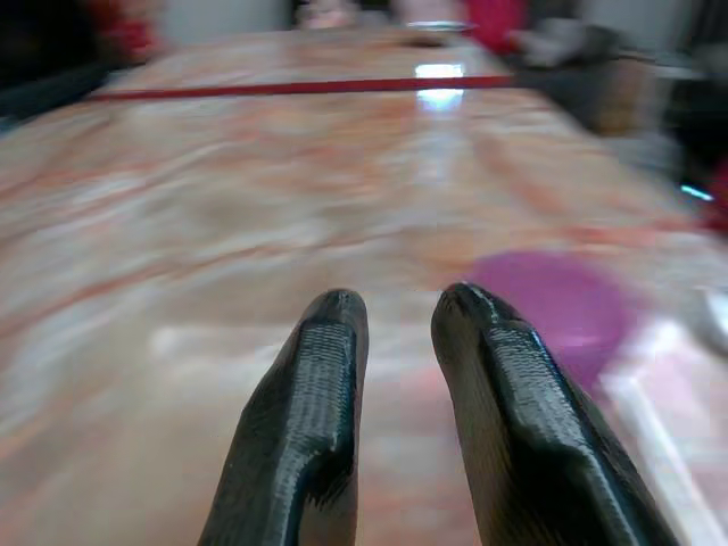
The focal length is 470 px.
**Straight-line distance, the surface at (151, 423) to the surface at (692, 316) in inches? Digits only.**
13.5

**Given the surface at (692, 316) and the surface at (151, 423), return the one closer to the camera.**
surface at (151, 423)

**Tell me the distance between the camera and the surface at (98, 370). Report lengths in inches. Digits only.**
11.4

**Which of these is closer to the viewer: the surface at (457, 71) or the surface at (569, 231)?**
surface at (569, 231)

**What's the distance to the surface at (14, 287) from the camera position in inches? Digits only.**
14.6

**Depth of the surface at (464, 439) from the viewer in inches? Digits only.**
3.1

